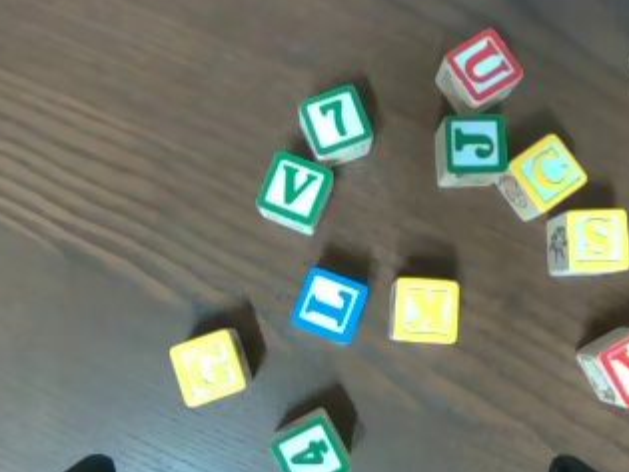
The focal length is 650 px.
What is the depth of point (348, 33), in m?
0.36
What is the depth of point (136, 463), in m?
0.34
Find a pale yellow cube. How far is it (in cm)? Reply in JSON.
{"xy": [588, 233], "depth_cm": 31.6}
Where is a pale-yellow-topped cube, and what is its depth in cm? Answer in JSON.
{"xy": [206, 357], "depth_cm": 31.0}
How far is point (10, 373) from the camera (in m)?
0.34
